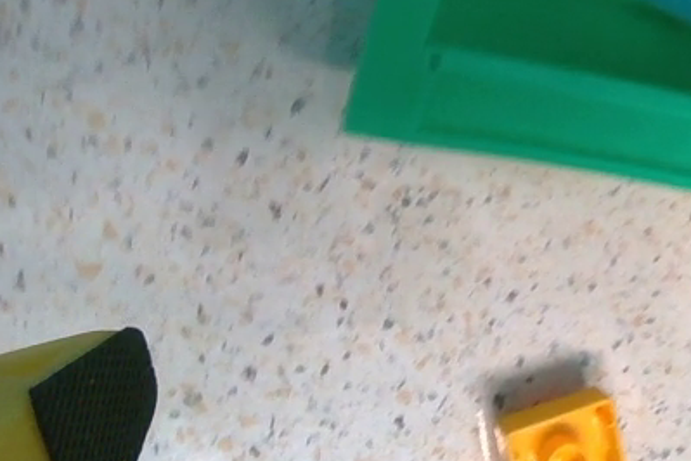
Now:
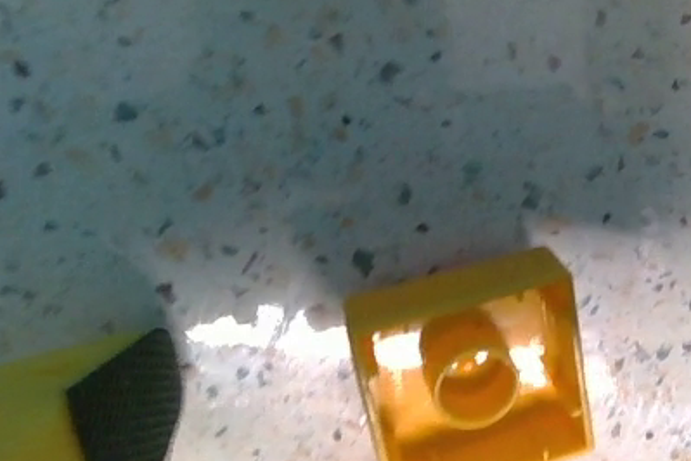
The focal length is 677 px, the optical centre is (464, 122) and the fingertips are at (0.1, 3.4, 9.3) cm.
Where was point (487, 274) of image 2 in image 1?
[567, 403]
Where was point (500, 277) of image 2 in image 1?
[575, 402]
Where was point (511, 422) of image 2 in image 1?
out of view
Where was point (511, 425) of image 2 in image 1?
out of view
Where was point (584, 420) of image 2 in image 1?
out of view
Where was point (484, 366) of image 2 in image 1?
[568, 459]
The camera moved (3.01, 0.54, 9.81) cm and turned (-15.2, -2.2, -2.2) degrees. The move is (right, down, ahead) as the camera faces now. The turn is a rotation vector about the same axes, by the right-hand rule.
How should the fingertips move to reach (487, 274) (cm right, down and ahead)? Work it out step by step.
Same point in image 1: (567, 403)
Lens distortion: small
With the camera's turn undone = (567, 403) rotated by (15.2, 2.2, 2.2) degrees = (579, 214)
Shift in x = 579 - 487 = 92 px
Pixels from centre = 579 - 464 = 115 px
Depth = (focal length * move right - pixels from centre * move ahead) / shift = (677 * 3.01 - 115 * 9.81) / 92 = (2037.77 - 1128.15) / 92 = 909.62 / 92 = 9.9 cm
Right of the camera = (x - centre x) * depth / focal length = (487 - 464) * 9.9 / 677 = 0.3 cm
Down from the camera = (y - centre y) * depth / focal length = (274 - 122) * 9.9 / 677 = 2.2 cm
Offset = (right, down, depth) - fingertips = (0.3, 2.2, 9.9) - (0.1, 3.4, 9.3) = (0.2, -1.2, 0.6) cm
Is that point where the fingertips would close? maybe
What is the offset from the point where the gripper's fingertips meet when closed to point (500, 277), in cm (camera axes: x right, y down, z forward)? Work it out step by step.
Same point in image 1: (575, 402)
Lens distortion: small
With the camera's turn undone = (575, 402) rotated by (15.2, 2.2, 2.2) degrees = (586, 214)
Shift in x = 586 - 500 = 86 px
Pixels from centre = 586 - 464 = 122 px
Depth = (focal length * move right - pixels from centre * move ahead) / shift = (677 * 3.01 - 122 * 9.81) / 86 = (2037.77 - 1196.82) / 86 = 840.95 / 86 = 9.8 cm
Right of the camera = (x - centre x) * depth / focal length = (500 - 464) * 9.8 / 677 = 0.5 cm
Down from the camera = (y - centre y) * depth / focal length = (277 - 122) * 9.8 / 677 = 2.2 cm
Offset = (right, down, depth) - fingertips = (0.5, 2.2, 9.8) - (0.1, 3.4, 9.3) = (0.4, -1.2, 0.5) cm
Is that point where the fingertips would close? maybe
